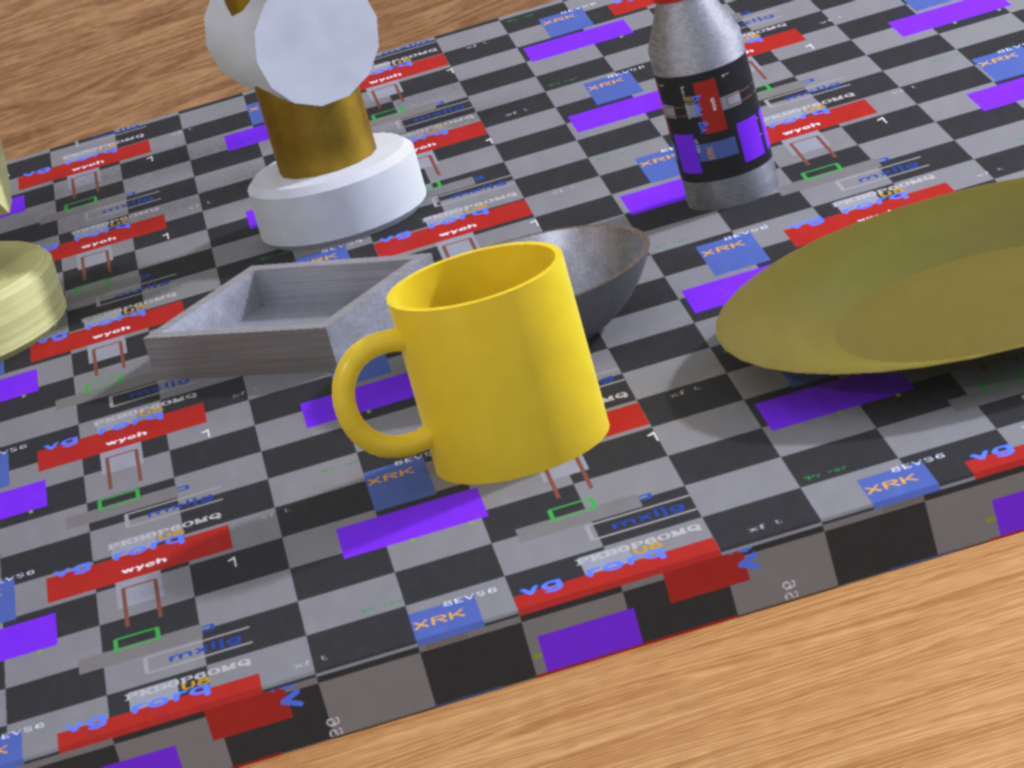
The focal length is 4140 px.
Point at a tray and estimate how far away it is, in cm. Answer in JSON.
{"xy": [281, 318], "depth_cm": 208.1}
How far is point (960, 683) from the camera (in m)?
3.15
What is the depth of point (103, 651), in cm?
170.6
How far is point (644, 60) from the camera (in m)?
2.39
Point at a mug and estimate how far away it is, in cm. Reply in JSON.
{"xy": [485, 366], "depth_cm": 175.6}
